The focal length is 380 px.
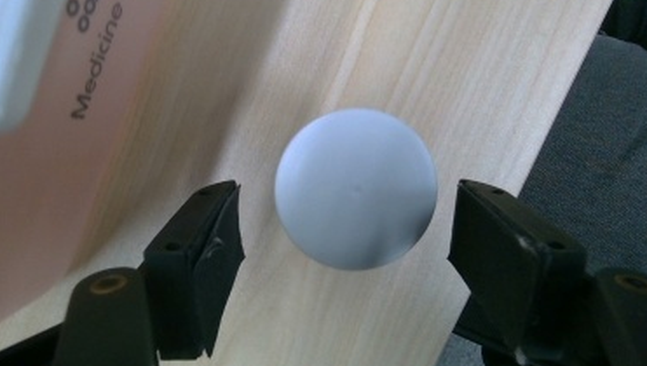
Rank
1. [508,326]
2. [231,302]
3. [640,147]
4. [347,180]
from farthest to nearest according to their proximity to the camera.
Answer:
[640,147], [231,302], [347,180], [508,326]

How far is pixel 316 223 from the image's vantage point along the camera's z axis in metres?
0.102

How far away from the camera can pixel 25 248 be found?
0.107 m

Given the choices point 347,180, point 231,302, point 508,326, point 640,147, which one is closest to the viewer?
point 508,326

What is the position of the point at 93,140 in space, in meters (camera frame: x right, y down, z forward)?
(-0.075, -0.014, 0.120)

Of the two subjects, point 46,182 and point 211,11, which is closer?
point 46,182

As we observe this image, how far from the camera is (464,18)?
0.474 ft

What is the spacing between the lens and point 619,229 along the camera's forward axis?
9.00 inches

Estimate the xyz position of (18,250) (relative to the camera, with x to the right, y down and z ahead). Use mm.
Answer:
(-87, 19, 104)

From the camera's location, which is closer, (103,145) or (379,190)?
(379,190)

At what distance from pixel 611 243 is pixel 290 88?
0.716ft

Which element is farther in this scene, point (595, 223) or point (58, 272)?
point (595, 223)

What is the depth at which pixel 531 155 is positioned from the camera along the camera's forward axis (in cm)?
15.2

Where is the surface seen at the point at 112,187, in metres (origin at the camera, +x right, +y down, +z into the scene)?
(-0.080, 0.002, 0.141)

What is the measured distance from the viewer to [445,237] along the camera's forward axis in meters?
0.155

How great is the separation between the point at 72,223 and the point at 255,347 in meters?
0.084

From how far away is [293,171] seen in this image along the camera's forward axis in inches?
4.00

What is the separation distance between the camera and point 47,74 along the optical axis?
0.273 ft

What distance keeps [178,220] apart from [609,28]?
0.381 metres

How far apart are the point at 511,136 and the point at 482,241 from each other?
7.9cm

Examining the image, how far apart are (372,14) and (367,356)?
0.137m

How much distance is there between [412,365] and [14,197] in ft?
0.504

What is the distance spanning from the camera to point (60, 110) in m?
0.094
